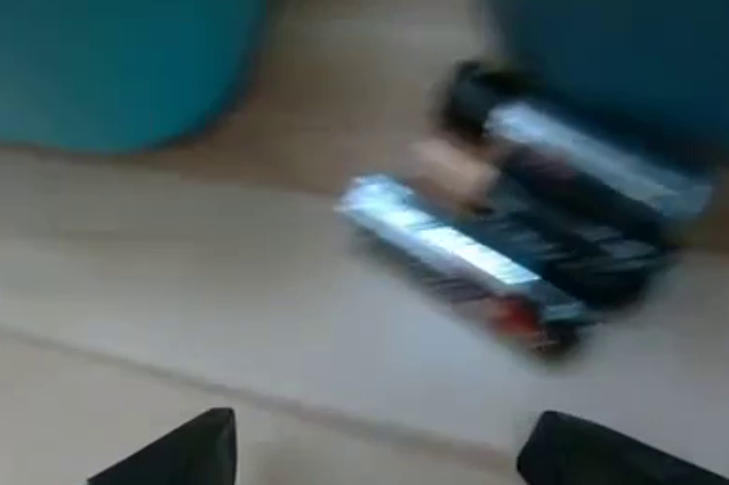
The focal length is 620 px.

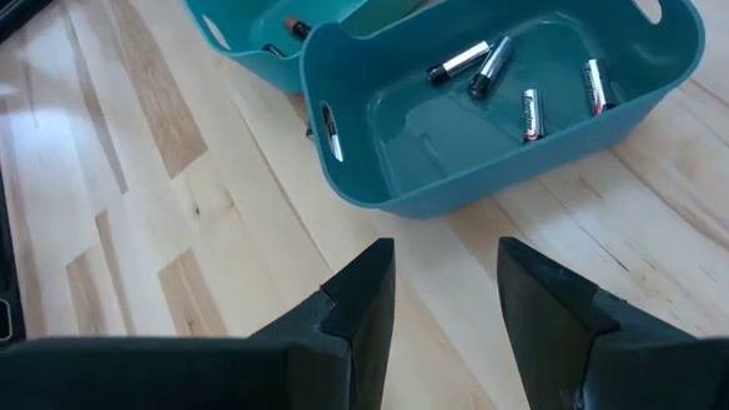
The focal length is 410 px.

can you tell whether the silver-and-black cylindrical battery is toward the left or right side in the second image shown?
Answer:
right
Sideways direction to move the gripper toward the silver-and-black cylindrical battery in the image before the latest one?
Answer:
right
